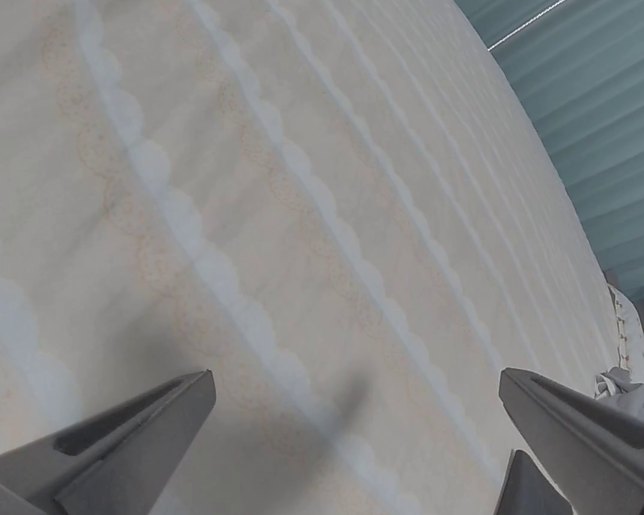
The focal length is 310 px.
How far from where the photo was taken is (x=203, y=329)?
12.1cm

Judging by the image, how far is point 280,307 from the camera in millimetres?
145

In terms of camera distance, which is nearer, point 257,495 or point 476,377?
point 257,495

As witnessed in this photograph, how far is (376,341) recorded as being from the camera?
0.17 metres

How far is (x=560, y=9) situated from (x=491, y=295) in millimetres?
1488

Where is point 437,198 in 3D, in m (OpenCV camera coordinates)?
(0.103, -0.051, 0.262)

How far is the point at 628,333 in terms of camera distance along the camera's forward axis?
85.5 cm

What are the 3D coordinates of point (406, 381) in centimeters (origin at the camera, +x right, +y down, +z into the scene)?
(5.0, 7.6, 18.0)

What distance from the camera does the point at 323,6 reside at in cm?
24.9

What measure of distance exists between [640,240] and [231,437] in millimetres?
1901

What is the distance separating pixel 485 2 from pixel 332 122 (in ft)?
5.00

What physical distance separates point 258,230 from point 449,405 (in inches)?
6.80

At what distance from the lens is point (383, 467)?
150mm

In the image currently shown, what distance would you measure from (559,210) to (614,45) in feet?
3.20

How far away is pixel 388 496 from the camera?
0.15 metres

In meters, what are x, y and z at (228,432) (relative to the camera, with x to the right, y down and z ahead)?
(-0.037, 0.069, 0.114)

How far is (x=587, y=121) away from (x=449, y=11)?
0.89 m

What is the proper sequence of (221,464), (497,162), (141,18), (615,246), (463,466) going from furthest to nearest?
1. (615,246)
2. (497,162)
3. (463,466)
4. (141,18)
5. (221,464)

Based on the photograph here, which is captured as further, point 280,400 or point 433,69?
point 433,69

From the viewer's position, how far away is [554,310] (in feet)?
1.32

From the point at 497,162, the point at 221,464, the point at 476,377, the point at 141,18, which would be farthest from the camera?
the point at 497,162

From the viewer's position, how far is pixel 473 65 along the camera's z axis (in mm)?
582

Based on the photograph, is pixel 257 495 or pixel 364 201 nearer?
pixel 257 495
